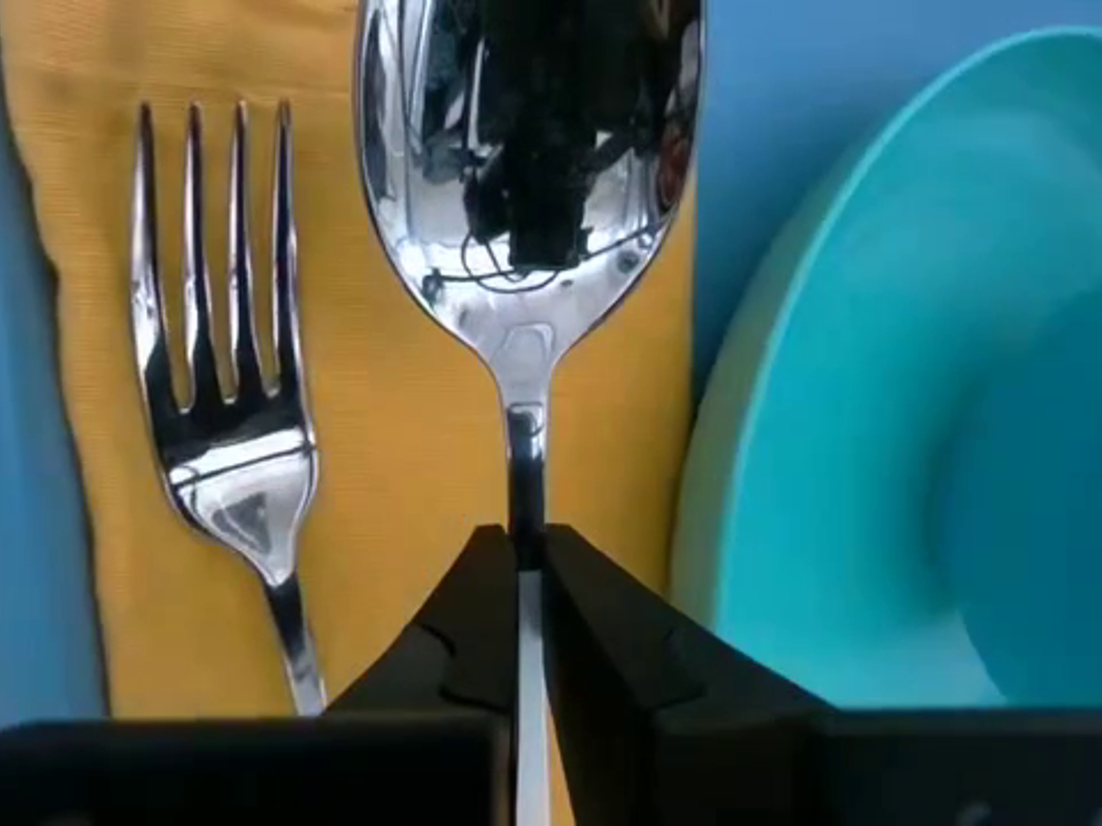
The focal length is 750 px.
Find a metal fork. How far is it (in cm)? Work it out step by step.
Pixel: (235, 439)
Endpoints: (147, 416), (307, 404)
Size in pixels = sqrt((307 - 147)^2 + (416 - 404)^2) = 160 px
Real size ≈ 2.4 cm
Depth = focal length * real size / size in pixels = 750 * 2.4 / 160 = 11.2 cm
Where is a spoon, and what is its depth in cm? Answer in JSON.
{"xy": [524, 95], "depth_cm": 8.5}
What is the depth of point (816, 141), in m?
0.177
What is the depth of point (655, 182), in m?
0.091
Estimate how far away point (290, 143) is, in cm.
11.7
